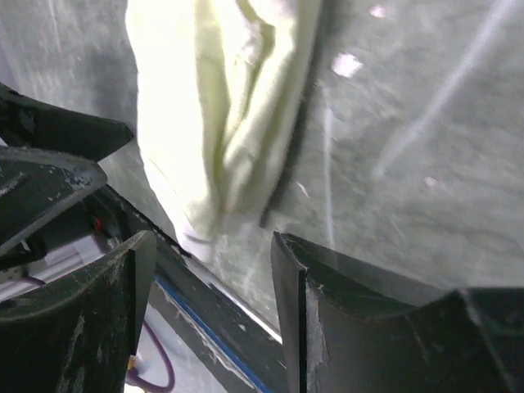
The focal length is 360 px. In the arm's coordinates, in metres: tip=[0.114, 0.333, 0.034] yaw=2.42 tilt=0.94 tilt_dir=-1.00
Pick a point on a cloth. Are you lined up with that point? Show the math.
Cloth: pixel (223, 51)
Spot straight below the gripper: (214, 239)
Offset right in the picture: about -0.002 m
Offset up in the picture: about 0.074 m
Picture right, in the arm's axes = (cos(yaw), sin(yaw)) = (cos(2.42), sin(2.42)) = (-0.751, 0.661)
Picture up, in the arm's axes = (-sin(yaw), cos(yaw)) = (-0.661, -0.751)
Move = offset right * picture right + offset up * picture up = -0.002 * (-0.751, 0.661) + 0.074 * (-0.661, -0.751) = (-0.047, -0.057) m
New position = tip + move = (0.114, 0.333) + (-0.047, -0.057) = (0.067, 0.276) m
Length of the move = sqrt((-0.047)^2 + (-0.057)^2) = 0.074 m
Lined up (within 0.02 m)? 0.074 >= 0.02, so no
